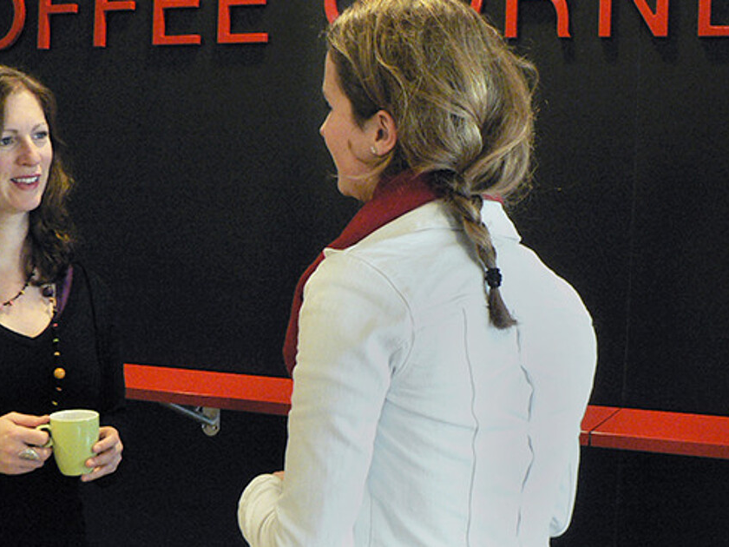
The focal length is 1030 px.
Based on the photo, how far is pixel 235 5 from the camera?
2.96m

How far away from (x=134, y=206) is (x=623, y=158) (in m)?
1.44

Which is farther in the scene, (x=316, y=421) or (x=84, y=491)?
(x=84, y=491)

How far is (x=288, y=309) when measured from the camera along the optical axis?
118 inches

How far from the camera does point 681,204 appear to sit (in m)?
2.62

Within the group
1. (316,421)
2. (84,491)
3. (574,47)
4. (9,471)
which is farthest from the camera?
(84,491)

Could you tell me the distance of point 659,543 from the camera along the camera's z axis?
2737 millimetres

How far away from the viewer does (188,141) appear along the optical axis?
3.05 m

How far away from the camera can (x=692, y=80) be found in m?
2.60

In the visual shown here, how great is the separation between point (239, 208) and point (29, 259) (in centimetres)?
114

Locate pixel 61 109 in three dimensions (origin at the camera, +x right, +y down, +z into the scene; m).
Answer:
(-0.95, -0.51, 3.16)

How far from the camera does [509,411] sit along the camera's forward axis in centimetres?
121

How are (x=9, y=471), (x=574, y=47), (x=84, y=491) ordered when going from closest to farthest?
(x=9, y=471) → (x=574, y=47) → (x=84, y=491)

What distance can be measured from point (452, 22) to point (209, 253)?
197 cm

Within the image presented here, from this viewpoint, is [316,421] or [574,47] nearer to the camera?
[316,421]

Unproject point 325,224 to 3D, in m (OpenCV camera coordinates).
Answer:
(-0.11, -0.14, 2.94)

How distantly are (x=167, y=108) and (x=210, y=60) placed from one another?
201 mm

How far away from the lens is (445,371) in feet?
3.75

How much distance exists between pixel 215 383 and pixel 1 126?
1201 millimetres

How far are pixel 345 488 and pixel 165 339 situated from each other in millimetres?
2092

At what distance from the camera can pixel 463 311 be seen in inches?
45.8

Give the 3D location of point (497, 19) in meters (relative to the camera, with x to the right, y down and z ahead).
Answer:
(0.35, -0.67, 2.72)
